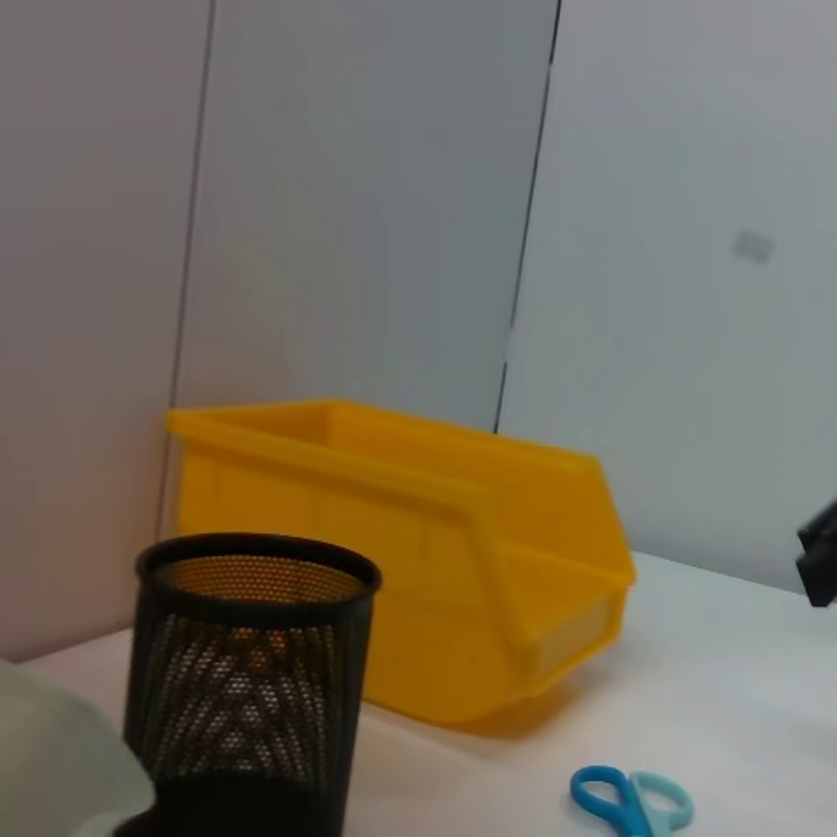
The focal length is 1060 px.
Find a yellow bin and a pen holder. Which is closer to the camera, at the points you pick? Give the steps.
Yellow bin: at (438, 558), depth ≈ 48.7 cm
Pen holder: at (246, 689), depth ≈ 34.4 cm
Compare the depths: 34.4 < 48.7
Closer: pen holder
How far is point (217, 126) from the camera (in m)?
0.572
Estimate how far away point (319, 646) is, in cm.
35.0
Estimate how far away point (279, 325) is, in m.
0.650
